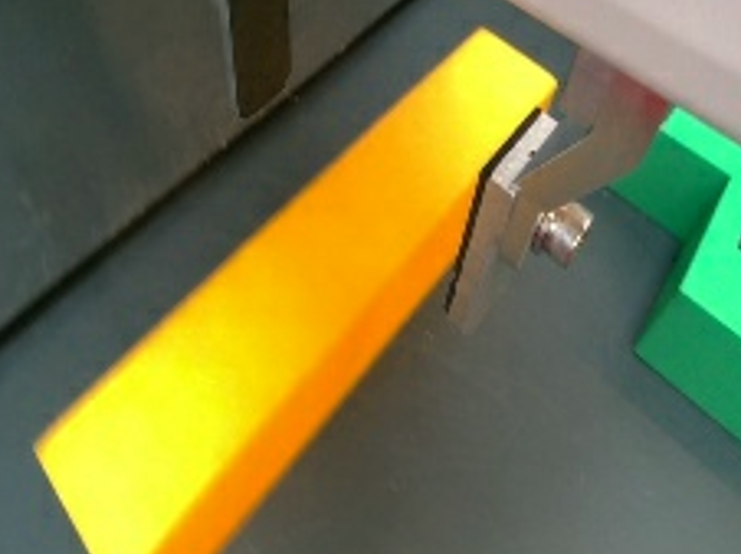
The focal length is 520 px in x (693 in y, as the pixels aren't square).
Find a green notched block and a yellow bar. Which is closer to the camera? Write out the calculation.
Green notched block: pixel (693, 181), depth ≈ 19.9 cm
Yellow bar: pixel (185, 437), depth ≈ 13.0 cm
Compare the depths: 13.0 < 19.9
Closer: yellow bar
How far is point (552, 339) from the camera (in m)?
0.190
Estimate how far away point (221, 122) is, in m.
0.216
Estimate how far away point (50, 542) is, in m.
0.152
